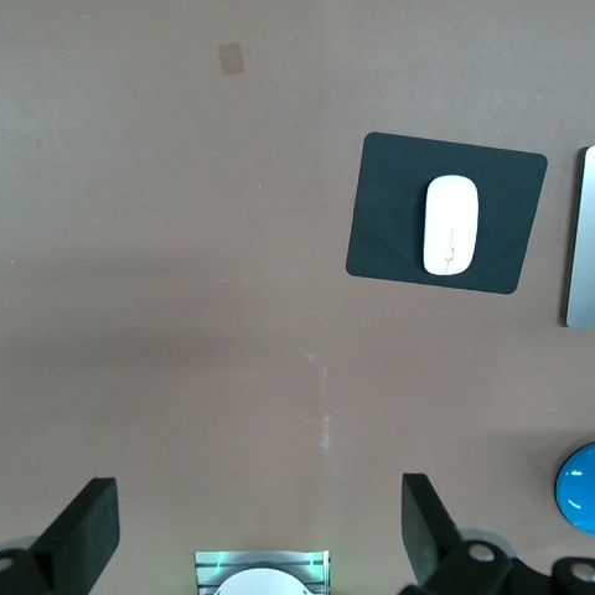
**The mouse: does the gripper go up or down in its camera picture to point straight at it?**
Up.

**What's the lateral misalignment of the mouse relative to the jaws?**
Right 7.3 inches.

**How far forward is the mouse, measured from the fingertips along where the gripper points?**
14.9 inches.

